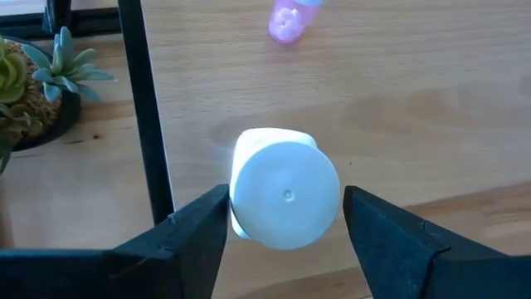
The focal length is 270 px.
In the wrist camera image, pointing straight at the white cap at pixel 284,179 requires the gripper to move up.
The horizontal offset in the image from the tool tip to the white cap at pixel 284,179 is 0.4 centimetres to the left.
